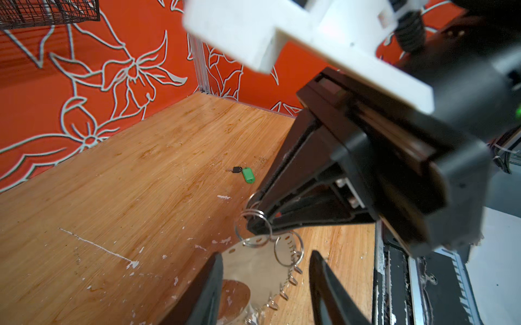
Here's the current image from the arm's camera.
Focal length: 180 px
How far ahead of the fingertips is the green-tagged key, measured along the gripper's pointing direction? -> 32.1 centimetres
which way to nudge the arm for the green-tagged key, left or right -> left
